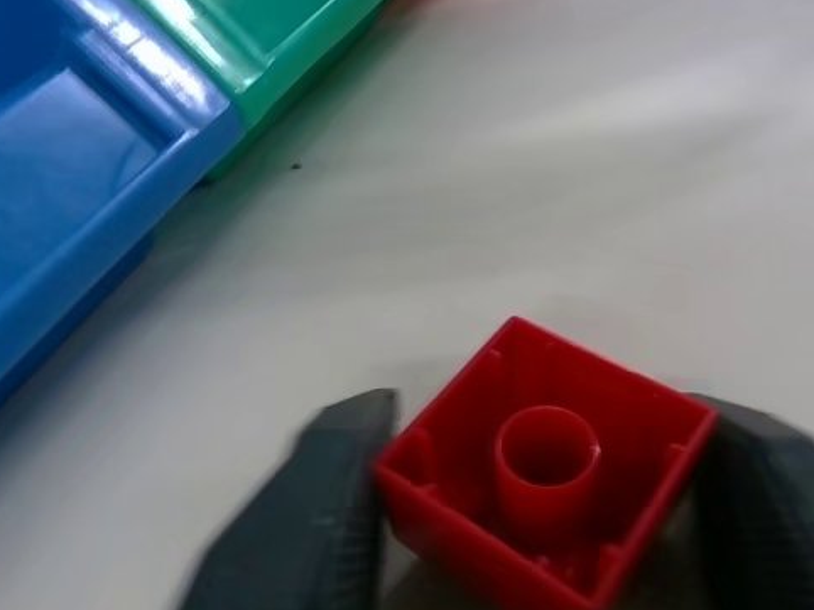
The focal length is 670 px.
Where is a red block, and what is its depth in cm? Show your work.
Position in the image: (542, 524)
Edges: (464, 584), (600, 356)
Apparent span = √((600 - 464)² + (584 - 356)²) = 265 px
Actual span ≈ 3.5 cm
Depth = focal length · actual span / apparent span = 670 · 3.5 / 265 = 8.8 cm
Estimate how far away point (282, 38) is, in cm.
14.9
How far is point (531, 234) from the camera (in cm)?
14.9
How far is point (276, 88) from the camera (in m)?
0.145
